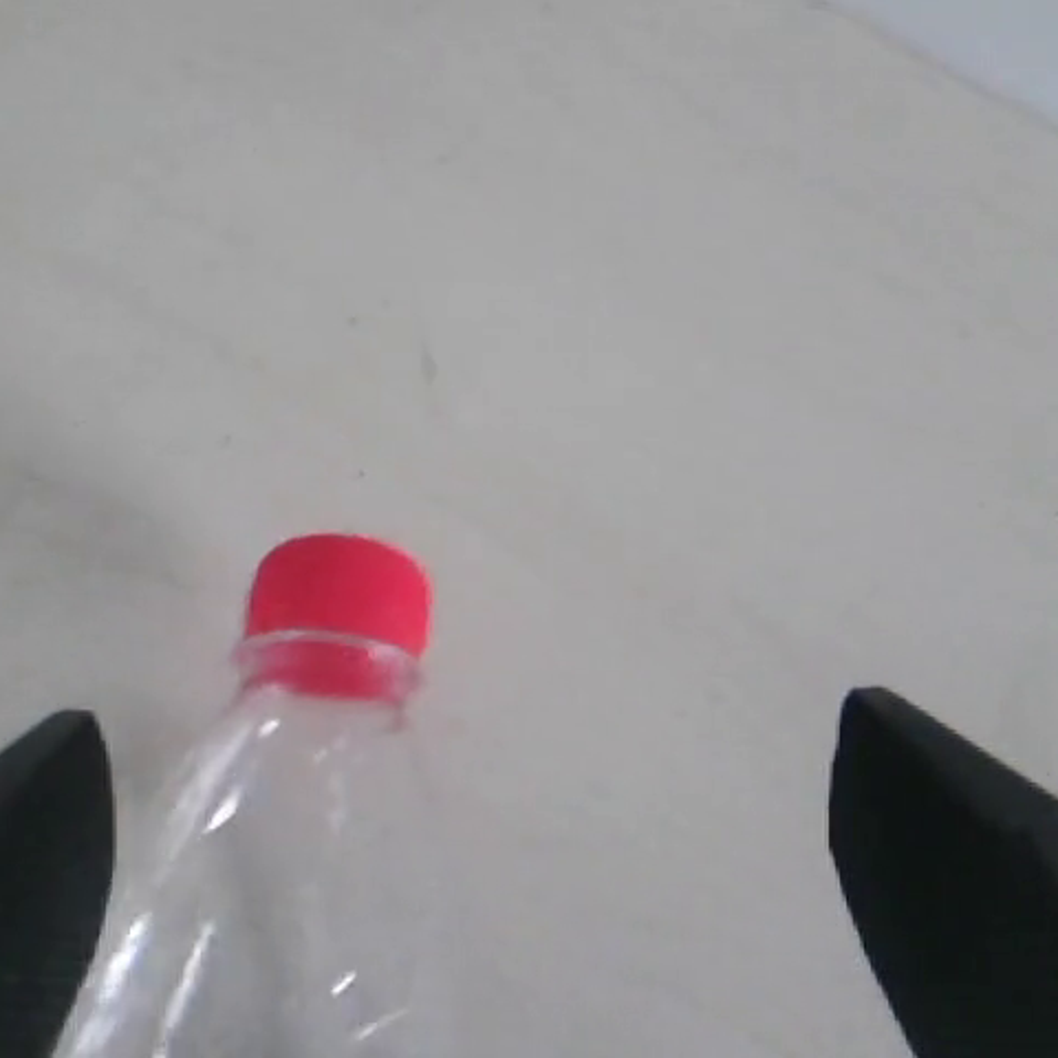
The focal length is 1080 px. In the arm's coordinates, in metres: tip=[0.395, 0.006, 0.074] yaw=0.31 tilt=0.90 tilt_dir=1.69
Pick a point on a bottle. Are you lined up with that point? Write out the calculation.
Bottle: pixel (274, 884)
Where the gripper would land if lowered vertically: (338, 905)
Offset right in the image: about -0.012 m
Offset up in the image: about 0.003 m
Image right, in the arm's axes = (cos(yaw), sin(yaw)) = (cos(0.31), sin(0.31)) = (0.952, 0.305)
Image up, in the arm's axes = (-sin(yaw), cos(yaw)) = (-0.305, 0.952)
Move = offset right * image right + offset up * image up = -0.012 * (0.952, 0.305) + 0.003 * (-0.305, 0.952) = (-0.012, -0.001) m
Target = tip + move = (0.395, 0.006) + (-0.012, -0.001) = (0.383, 0.005) m
Length of the move = sqrt((-0.012)^2 + (-0.001)^2) = 0.012 m
Lined up (within 0.02 m)? 0.012 < 0.02, so yes
